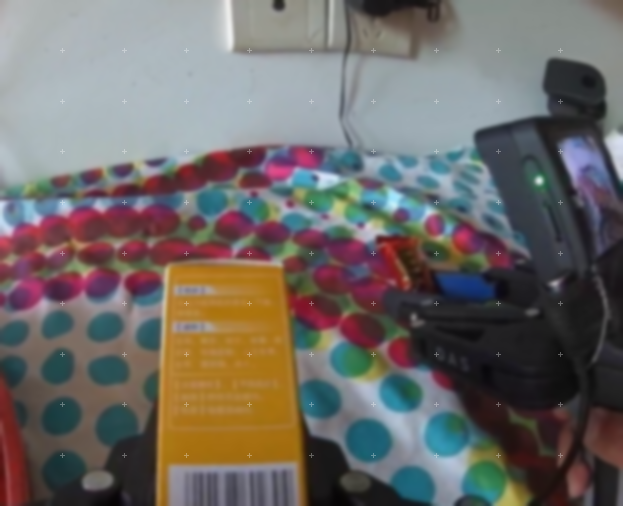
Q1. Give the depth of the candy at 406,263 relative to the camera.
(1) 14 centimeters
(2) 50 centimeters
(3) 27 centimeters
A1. (3) 27 centimeters

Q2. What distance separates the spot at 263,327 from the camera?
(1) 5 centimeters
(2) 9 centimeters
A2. (2) 9 centimeters

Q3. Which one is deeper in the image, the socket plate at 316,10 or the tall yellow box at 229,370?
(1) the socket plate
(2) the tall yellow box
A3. (1) the socket plate

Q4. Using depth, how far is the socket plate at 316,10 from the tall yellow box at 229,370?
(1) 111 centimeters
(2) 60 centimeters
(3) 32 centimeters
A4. (3) 32 centimeters

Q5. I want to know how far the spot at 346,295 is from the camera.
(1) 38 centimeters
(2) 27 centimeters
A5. (2) 27 centimeters

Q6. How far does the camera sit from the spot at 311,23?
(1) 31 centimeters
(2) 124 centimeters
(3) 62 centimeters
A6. (1) 31 centimeters

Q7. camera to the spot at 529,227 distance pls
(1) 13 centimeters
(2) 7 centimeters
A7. (1) 13 centimeters

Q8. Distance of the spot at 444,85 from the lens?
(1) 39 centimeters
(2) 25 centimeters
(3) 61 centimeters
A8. (1) 39 centimeters

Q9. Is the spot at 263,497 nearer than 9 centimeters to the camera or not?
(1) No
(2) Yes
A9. (2) Yes

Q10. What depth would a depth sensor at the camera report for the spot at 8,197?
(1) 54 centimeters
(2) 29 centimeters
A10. (2) 29 centimeters

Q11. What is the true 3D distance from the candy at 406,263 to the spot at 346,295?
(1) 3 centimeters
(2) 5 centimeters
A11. (2) 5 centimeters

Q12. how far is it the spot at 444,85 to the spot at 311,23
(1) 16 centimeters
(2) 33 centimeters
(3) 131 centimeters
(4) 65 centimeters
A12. (1) 16 centimeters

